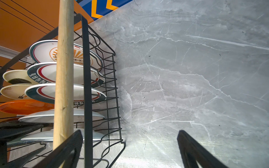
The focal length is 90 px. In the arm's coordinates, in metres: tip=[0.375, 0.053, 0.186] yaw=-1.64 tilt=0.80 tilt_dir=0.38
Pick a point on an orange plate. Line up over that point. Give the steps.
Orange plate: at (24, 106)
Spot straight below the gripper: (156, 116)
Error right in the picture: about -0.428 m
Error up in the picture: about 0.027 m
Picture right, in the arm's axes = (cos(yaw), sin(yaw)) = (cos(-1.64), sin(-1.64)) = (-0.069, -0.998)
Picture up, in the arm's axes = (-sin(yaw), cos(yaw)) = (0.998, -0.069)
Move = error right * picture right + error up * picture up = -0.428 * (-0.069, -0.998) + 0.027 * (0.998, -0.069) = (0.056, 0.425) m
New position = tip + move = (0.375, 0.053) + (0.056, 0.425) = (0.431, 0.478) m
Distance to move = sqrt(0.056^2 + 0.425^2) = 0.429 m
Lined up to begin with (within 0.02 m)? 0.429 >= 0.02, so no
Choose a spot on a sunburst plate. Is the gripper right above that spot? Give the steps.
Sunburst plate: at (42, 50)
Spot straight below the gripper: (156, 116)
Error right in the picture: about -0.246 m
Error up in the picture: about 0.153 m
Picture right, in the arm's axes = (cos(yaw), sin(yaw)) = (cos(-1.64), sin(-1.64)) = (-0.069, -0.998)
Picture up, in the arm's axes = (-sin(yaw), cos(yaw)) = (0.998, -0.069)
Move = error right * picture right + error up * picture up = -0.246 * (-0.069, -0.998) + 0.153 * (0.998, -0.069) = (0.170, 0.235) m
New position = tip + move = (0.375, 0.053) + (0.170, 0.235) = (0.545, 0.288) m
Distance to move = sqrt(0.170^2 + 0.235^2) = 0.290 m
Lined up (within 0.02 m)? 0.290 >= 0.02, so no
